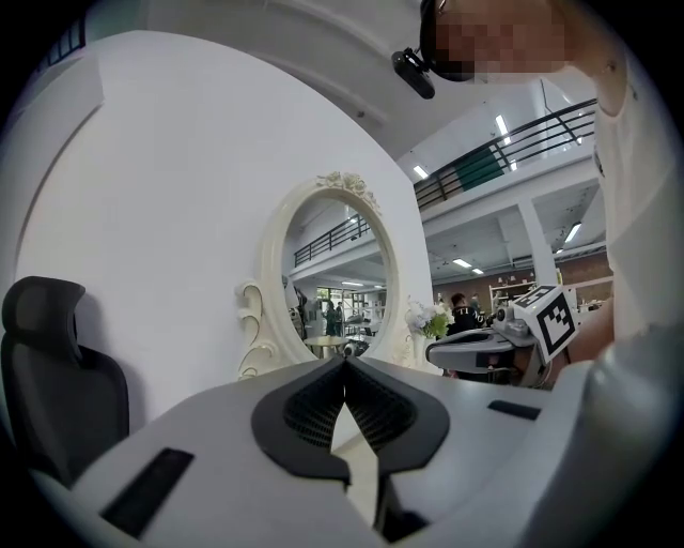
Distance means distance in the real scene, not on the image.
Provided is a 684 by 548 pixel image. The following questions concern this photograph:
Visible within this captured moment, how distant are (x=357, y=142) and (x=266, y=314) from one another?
94.3cm

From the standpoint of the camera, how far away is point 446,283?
20.555ft

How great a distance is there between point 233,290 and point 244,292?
2.7 cm

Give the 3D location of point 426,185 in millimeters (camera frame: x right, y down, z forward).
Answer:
(1885, -1974, 3094)

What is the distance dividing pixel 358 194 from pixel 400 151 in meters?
4.616

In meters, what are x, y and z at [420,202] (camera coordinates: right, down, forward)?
(1.763, -1.611, 3.260)

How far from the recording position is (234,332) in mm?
279

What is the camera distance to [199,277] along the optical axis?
0.257 metres

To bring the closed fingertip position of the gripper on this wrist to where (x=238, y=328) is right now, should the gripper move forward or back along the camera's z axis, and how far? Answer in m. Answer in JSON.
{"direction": "forward", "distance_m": 0.176}

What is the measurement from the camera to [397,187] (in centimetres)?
90.2

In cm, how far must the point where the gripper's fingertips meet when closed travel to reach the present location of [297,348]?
27.4

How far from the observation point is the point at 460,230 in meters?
2.757

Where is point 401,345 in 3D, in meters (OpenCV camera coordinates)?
(0.236, 0.285, 0.594)

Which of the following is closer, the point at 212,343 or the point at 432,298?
the point at 212,343

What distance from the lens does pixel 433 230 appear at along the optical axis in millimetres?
2896

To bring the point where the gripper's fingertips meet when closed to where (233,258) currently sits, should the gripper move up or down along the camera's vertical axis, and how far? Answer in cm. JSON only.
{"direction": "up", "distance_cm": 8.7}

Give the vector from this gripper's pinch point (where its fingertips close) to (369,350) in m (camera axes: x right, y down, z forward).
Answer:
(0.086, 0.214, 0.418)

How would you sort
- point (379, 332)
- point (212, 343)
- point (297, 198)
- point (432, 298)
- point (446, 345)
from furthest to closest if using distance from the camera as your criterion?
point (432, 298) > point (379, 332) > point (297, 198) > point (212, 343) > point (446, 345)

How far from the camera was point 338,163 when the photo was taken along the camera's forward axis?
0.587 m

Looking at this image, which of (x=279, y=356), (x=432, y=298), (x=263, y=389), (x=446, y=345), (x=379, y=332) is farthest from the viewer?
(x=432, y=298)

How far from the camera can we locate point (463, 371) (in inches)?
6.08

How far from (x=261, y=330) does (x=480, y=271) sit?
7.754m

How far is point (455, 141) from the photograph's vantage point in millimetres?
2967

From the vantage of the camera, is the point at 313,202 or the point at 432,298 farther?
the point at 432,298

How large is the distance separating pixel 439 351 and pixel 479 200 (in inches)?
122.28

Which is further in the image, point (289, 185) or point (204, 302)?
point (289, 185)

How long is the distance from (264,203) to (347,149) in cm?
56.0
